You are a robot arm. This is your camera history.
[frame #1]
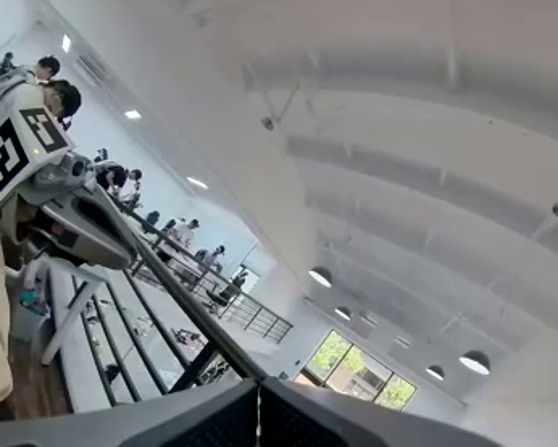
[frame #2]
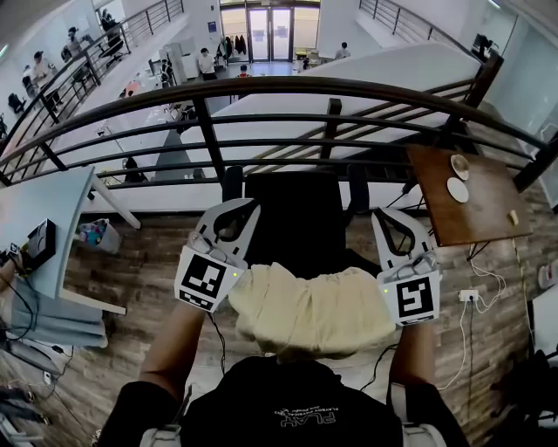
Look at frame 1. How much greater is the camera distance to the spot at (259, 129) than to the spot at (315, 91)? Around 1.40 m.
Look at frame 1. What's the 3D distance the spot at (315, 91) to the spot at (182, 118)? Around 2.10 m.
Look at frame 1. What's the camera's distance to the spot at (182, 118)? Around 3.71 m.
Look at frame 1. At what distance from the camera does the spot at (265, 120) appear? Around 3.11 m.
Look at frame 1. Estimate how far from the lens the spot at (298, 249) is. Around 7.02 m.
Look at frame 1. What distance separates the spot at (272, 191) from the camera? Around 5.63 m.
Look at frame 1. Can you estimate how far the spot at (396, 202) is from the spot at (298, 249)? Around 3.50 m.
